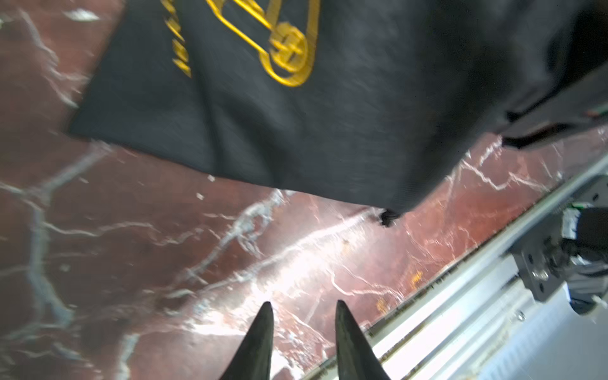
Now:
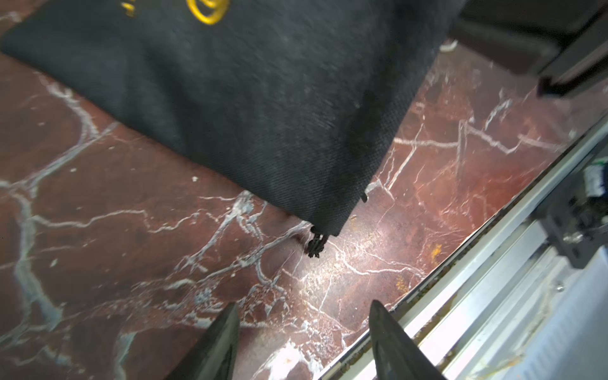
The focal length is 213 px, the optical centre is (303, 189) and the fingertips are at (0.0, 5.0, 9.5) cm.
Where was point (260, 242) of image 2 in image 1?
[258, 260]
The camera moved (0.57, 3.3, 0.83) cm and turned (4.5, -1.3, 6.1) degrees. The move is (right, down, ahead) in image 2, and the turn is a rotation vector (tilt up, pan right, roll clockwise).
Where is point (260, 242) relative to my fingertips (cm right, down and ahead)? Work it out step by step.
In image 1: (258, 260)
Lens distortion: small
Corrected for the turn = (258, 260) rotated by (-4.5, 1.3, -6.1) degrees = (271, 283)
Parallax in y = 283 - 242 = 41 px
Pixels from centre = 283 - 189 = 94 px
Depth = (focal length × move down - pixels from centre × move ahead) / parallax = (213 × 3.3 - 94 × 0.83) / 41 = (702.9 - 78.02) / 41 = 624.88 / 41 = 15.2 cm
Right of the camera ≈ -3.1 cm
Down from the camera ≈ 3.5 cm
From the fingertips = (right, down, depth) - fingertips = (-3.1, 3.5, 15.2) - (0.0, 5.0, 9.5) = (-3.1, -1.5, 5.7) cm
If I closed now, would that point be between the fingertips? no
